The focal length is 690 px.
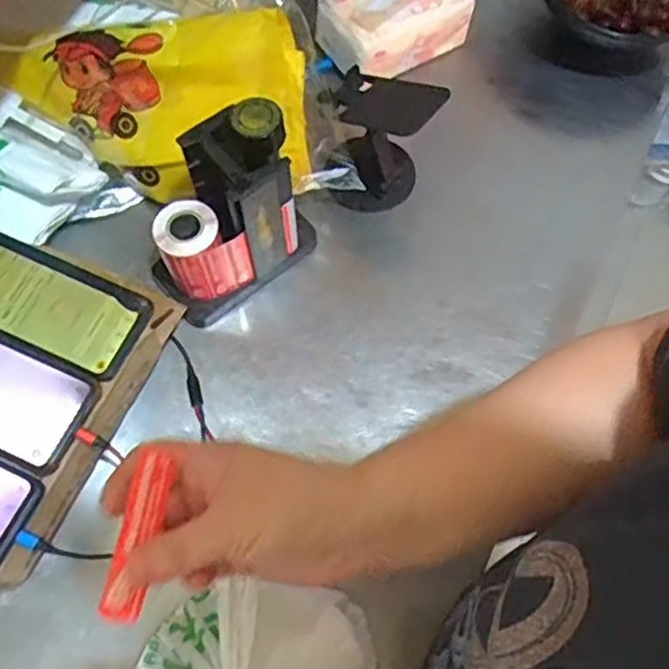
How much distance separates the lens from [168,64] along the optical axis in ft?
1.89

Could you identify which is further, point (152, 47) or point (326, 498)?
point (152, 47)

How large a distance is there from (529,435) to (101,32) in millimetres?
494

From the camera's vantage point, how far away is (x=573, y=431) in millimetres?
344

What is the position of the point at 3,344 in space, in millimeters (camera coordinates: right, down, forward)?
(-250, 7, 518)

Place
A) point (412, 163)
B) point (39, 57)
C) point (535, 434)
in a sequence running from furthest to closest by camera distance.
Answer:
point (412, 163) > point (39, 57) > point (535, 434)

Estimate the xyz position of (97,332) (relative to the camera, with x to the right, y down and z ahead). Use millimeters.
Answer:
(-182, -2, 528)

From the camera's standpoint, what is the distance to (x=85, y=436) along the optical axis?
1.632 ft

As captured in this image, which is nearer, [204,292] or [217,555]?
[217,555]

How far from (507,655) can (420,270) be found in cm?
43.8

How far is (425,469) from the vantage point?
1.136ft

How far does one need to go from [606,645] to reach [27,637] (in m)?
0.48

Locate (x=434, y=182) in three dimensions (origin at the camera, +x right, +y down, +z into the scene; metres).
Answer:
(0.102, -0.155, 0.701)

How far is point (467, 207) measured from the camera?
70.8cm

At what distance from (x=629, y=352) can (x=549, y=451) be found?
0.225ft

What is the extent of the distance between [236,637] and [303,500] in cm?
18.5

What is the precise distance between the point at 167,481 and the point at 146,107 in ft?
1.26

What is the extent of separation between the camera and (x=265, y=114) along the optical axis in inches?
20.26

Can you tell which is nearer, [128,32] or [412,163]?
[128,32]

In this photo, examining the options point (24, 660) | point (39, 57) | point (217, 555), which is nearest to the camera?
point (217, 555)

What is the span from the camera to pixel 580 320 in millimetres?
604

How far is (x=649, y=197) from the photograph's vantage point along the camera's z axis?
1634 mm

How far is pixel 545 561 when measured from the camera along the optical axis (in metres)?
0.28
